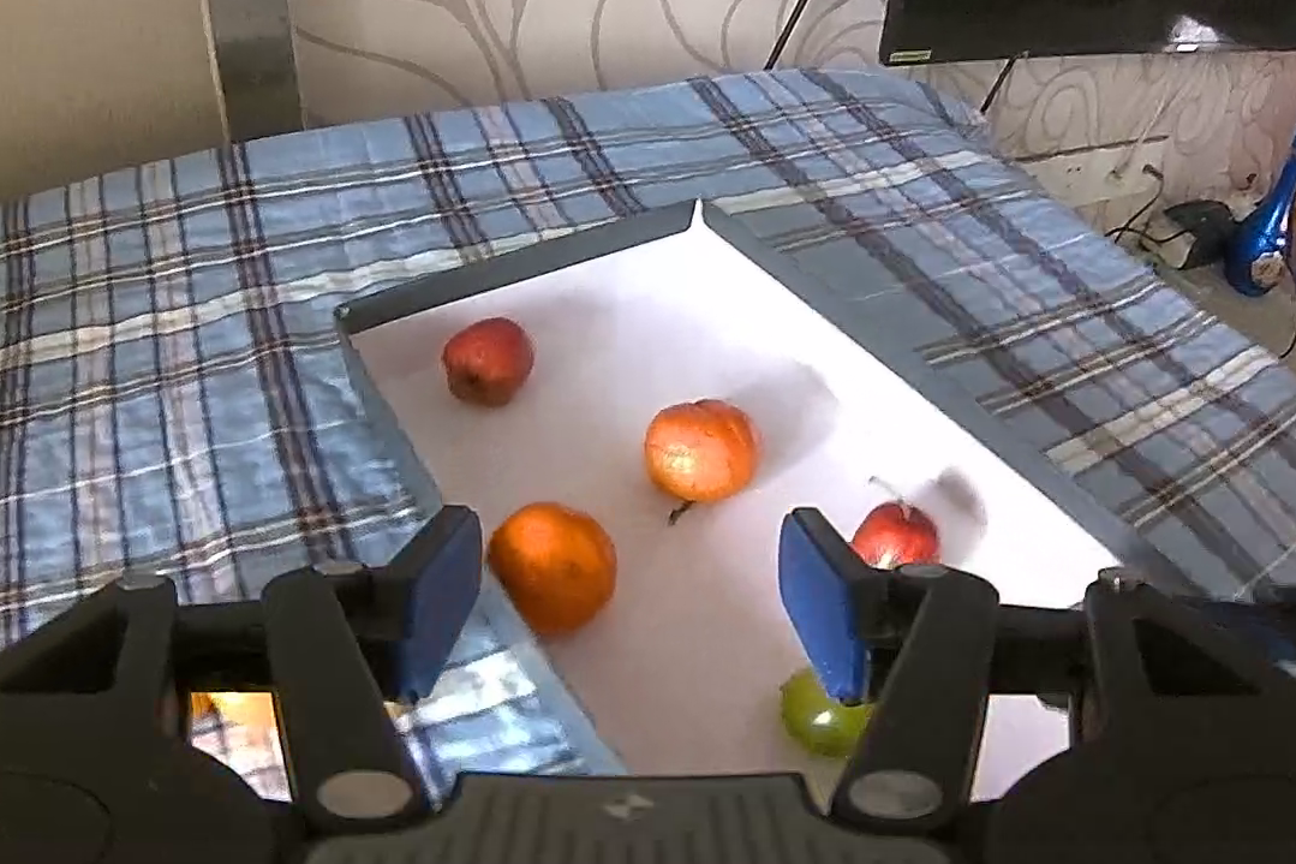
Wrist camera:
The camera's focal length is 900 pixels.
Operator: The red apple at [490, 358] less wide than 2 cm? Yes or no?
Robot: no
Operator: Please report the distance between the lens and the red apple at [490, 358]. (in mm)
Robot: 331 mm
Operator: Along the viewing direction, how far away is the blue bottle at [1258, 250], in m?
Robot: 1.077 m
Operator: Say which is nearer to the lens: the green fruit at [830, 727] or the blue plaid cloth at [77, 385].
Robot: the green fruit
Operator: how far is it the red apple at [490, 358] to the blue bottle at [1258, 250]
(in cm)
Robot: 122.4 cm
